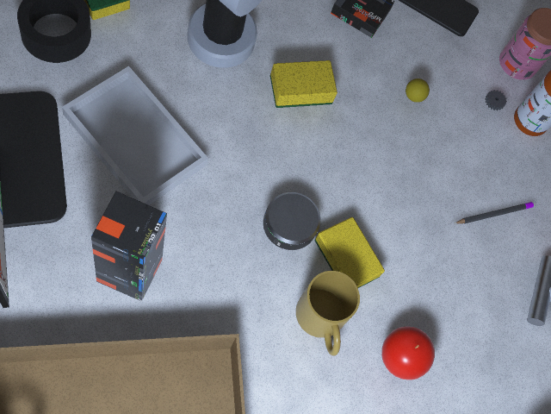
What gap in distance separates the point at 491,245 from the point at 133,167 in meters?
0.580

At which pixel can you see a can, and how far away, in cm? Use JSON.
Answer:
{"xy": [291, 221], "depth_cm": 124.7}

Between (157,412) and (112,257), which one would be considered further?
(157,412)

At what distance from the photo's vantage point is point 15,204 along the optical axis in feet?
3.982

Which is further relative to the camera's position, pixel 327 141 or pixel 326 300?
pixel 327 141

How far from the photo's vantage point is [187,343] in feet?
3.721

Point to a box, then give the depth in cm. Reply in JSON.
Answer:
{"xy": [128, 245], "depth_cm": 102.9}

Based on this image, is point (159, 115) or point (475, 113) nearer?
point (159, 115)

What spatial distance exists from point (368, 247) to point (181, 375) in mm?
337

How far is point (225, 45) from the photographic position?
1347mm

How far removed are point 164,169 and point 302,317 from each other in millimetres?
316

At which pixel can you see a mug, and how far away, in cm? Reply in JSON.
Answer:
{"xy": [330, 304], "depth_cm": 124.0}

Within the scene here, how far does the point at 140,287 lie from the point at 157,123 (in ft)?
0.973

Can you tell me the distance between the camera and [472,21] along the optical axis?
1.481 meters

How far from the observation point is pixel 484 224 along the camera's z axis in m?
1.338

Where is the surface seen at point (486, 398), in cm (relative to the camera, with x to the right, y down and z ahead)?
(31.4, 28.4, 122.8)

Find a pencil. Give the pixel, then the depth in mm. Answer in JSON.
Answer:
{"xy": [496, 213], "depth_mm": 1339}

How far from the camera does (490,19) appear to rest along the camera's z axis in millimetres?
1500

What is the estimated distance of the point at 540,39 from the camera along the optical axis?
53.15 inches

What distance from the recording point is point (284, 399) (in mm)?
1179

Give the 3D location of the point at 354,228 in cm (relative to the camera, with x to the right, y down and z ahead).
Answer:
(12.0, 3.4, 126.3)
